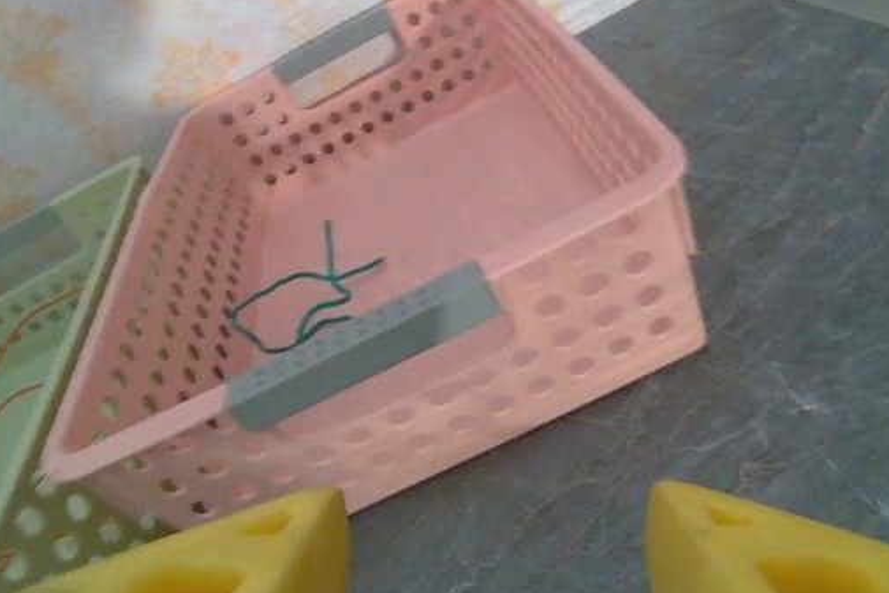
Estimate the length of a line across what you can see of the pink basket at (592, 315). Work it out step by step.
True size ≈ 20.9 cm
Edges: (64, 403), (657, 118)
Size in the image = √((657 - 64)² + (403 - 118)²) = 658 px
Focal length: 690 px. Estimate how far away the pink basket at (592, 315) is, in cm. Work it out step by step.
Distance from the camera = focal length · true size / size in the image = 690 · 20.9 / 658 = 21.9 cm
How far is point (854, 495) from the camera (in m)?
0.185
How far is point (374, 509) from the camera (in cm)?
24.7
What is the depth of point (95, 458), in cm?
19.2
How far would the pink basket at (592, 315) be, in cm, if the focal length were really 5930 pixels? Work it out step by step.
Distance from the camera = focal length · true size / size in the image = 5930 · 20.9 / 658 = 188.4 cm
